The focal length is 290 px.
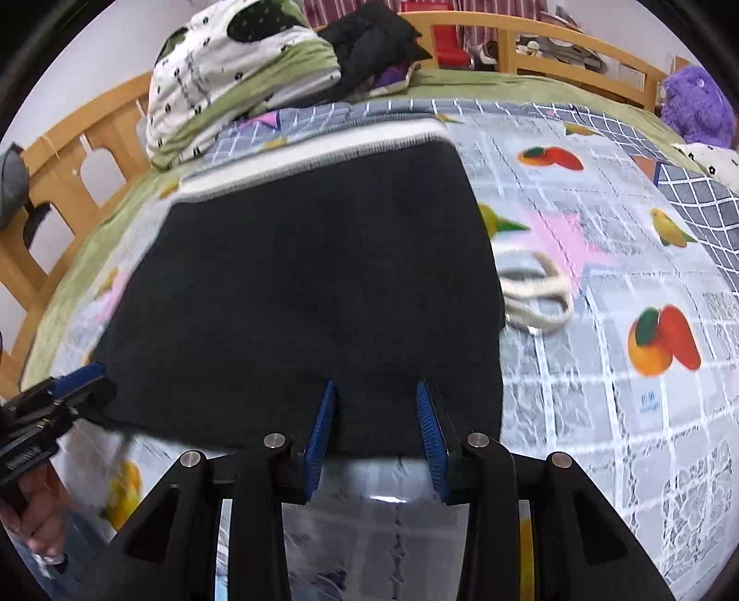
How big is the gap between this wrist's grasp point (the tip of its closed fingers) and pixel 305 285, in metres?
0.068

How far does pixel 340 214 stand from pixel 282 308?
6.4cm

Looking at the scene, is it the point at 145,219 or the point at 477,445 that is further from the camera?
the point at 145,219

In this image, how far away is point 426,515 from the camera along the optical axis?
100 millimetres

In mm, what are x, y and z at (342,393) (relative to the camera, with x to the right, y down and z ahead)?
(-14, 34, 121)

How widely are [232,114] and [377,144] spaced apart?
1.848ft

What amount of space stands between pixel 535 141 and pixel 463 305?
0.316 m

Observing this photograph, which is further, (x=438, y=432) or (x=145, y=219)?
(x=145, y=219)

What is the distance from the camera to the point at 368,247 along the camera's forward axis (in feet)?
0.473

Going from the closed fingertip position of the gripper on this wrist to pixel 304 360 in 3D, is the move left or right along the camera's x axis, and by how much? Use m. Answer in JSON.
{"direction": "left", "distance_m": 0.035}

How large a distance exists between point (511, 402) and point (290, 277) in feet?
0.439

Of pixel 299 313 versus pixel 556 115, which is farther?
pixel 556 115

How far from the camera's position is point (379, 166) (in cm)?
16.8

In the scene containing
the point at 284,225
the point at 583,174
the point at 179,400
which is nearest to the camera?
the point at 179,400

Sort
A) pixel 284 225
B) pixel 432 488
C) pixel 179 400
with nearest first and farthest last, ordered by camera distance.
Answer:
pixel 432 488
pixel 179 400
pixel 284 225

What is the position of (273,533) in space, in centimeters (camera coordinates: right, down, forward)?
(-2.2, 4.7, 4.5)

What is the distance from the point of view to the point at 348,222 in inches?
6.13

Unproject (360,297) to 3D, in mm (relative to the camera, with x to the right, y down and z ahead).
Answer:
(-7, -9, 137)

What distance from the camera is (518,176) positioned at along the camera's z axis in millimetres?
235

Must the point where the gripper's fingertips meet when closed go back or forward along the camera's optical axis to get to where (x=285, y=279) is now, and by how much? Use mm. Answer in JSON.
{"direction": "forward", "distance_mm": 25}

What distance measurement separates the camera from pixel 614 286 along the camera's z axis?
0.478 ft

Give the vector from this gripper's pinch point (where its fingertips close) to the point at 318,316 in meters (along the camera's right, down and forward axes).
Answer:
(-0.030, -0.036, 0.011)

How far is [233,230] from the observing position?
18.9 centimetres

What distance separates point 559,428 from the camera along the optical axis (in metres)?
0.110

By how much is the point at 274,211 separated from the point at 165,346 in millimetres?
122

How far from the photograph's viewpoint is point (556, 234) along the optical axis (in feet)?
0.598

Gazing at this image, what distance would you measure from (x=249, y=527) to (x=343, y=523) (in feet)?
0.244
